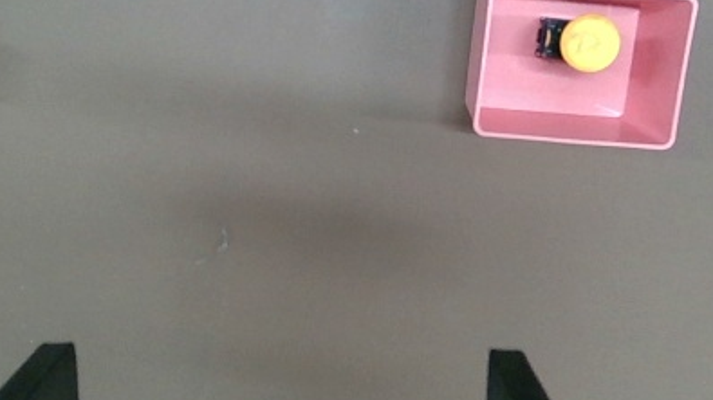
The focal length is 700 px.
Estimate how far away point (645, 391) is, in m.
0.606
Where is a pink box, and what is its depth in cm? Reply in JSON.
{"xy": [524, 96], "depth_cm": 55.3}
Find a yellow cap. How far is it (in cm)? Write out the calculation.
Position in the image: (589, 45)
Edges: (560, 43), (620, 43)
Size in pixels = 620 - 560 = 60 px
Real size ≈ 4.1 cm
Distance from the camera = focal length × real size / size in pixels = 700 × 4.1 / 60 = 47.8 cm
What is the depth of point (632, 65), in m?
0.547
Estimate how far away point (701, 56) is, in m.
0.552
